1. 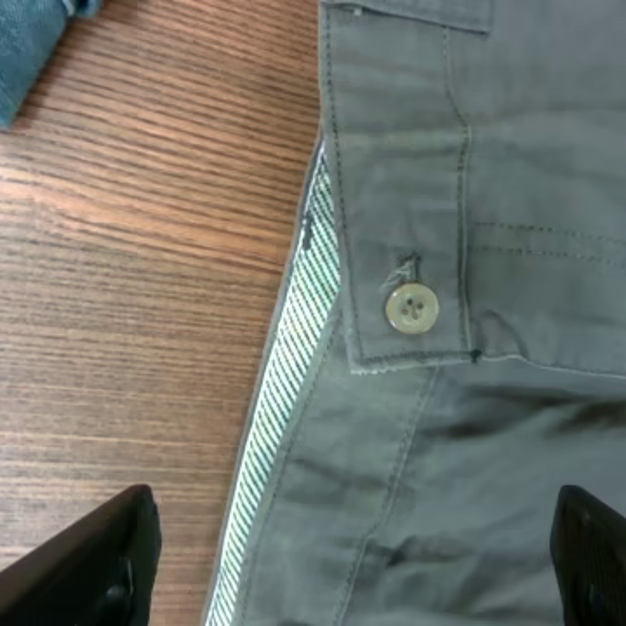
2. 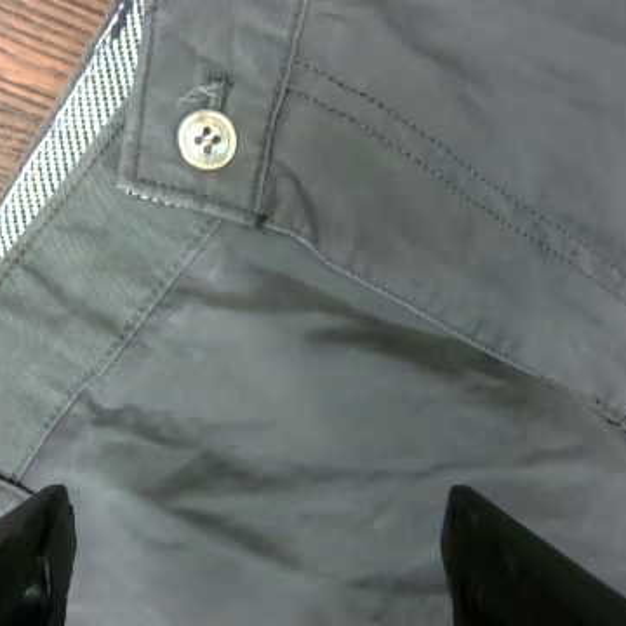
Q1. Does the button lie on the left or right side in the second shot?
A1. left

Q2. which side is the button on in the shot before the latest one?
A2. right

